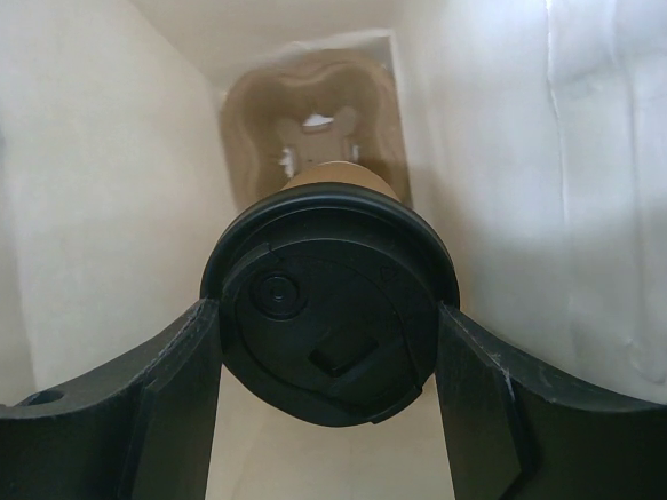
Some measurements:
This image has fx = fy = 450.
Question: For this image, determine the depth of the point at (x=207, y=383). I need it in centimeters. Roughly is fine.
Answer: Approximately 12 centimeters.

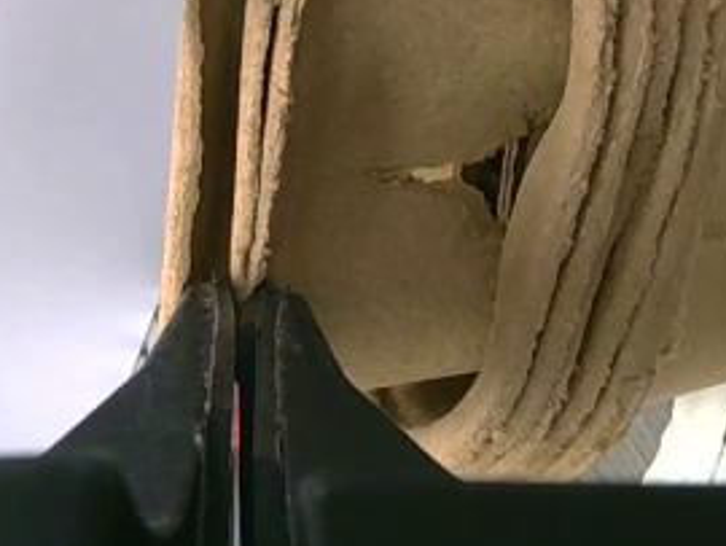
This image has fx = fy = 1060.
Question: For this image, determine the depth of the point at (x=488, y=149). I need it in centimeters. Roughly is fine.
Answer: Approximately 14 centimeters.

